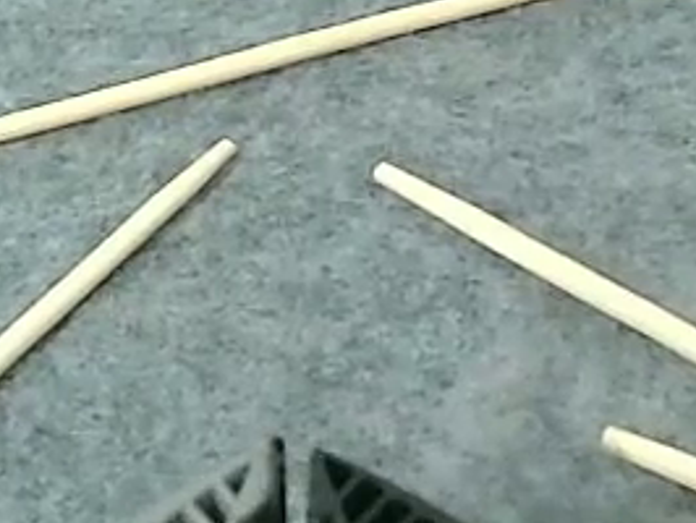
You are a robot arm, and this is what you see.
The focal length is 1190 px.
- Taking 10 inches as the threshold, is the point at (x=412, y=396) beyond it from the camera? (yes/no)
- no
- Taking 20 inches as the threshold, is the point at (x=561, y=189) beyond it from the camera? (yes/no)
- no
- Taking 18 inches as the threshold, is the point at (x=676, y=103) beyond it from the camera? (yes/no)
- no
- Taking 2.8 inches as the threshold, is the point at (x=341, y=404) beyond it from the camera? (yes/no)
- yes
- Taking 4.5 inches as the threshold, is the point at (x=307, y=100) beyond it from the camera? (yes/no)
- yes
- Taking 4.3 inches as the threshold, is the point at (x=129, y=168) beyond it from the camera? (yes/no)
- yes
